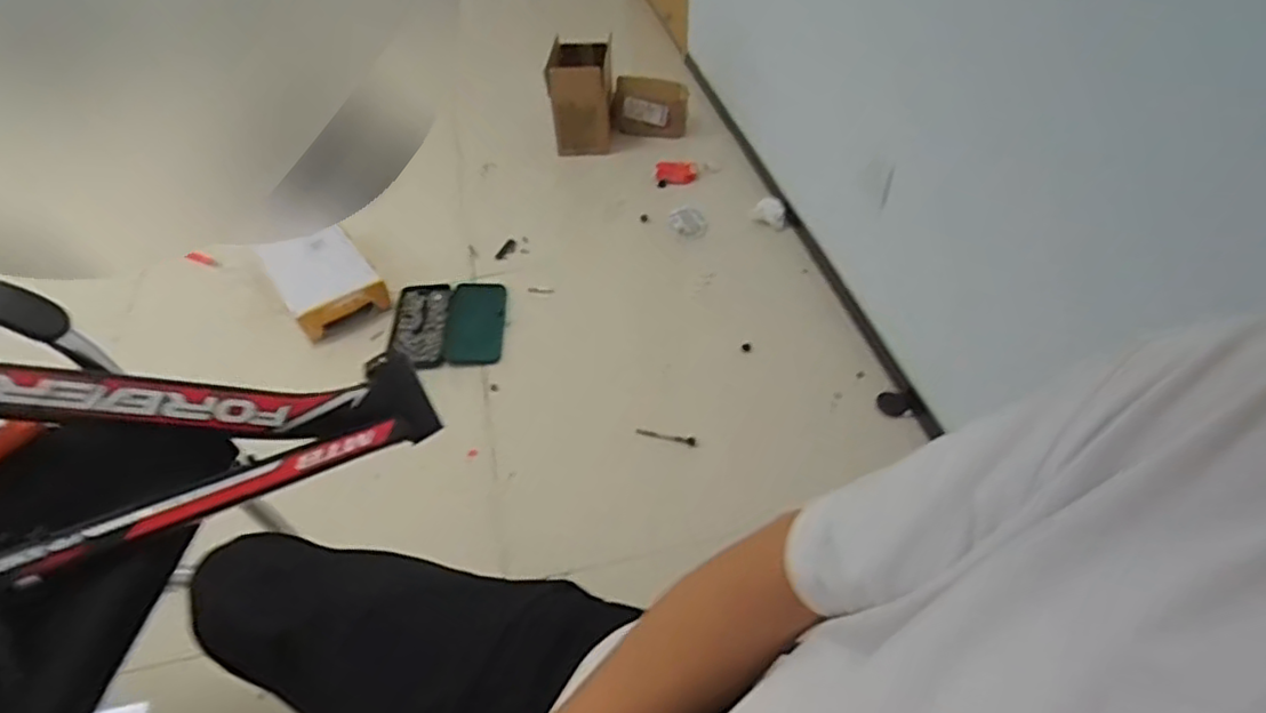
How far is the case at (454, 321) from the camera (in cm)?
157.3
